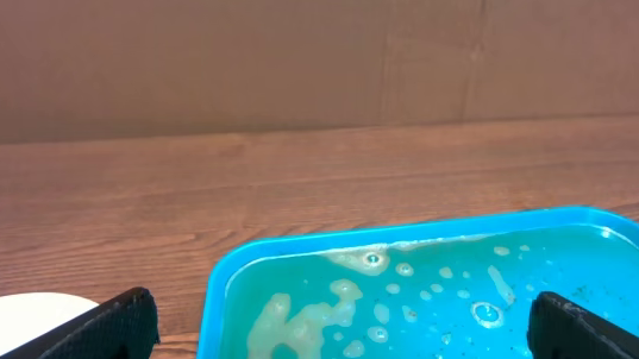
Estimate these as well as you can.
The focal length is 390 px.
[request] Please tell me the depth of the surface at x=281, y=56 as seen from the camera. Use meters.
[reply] Approx. 0.56 meters.
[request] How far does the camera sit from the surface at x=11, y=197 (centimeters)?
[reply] Approx. 47 centimeters.
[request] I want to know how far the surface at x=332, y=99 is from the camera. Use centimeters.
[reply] Approx. 60 centimeters.
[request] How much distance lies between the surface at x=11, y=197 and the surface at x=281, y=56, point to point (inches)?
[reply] Approx. 15 inches.
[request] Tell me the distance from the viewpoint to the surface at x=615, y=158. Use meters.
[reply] Approx. 0.52 meters.
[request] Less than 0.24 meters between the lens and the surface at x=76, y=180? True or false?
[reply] False.
